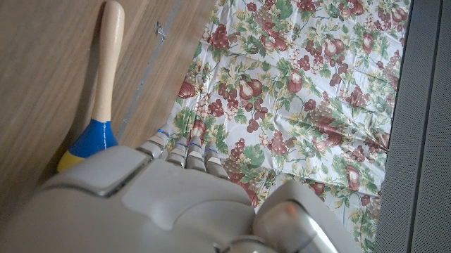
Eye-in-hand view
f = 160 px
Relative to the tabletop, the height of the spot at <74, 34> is 0 centimeters.
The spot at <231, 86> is 16 centimeters above the tabletop.
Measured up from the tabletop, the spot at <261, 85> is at 26 centimeters.
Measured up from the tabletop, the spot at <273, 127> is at 36 centimeters.
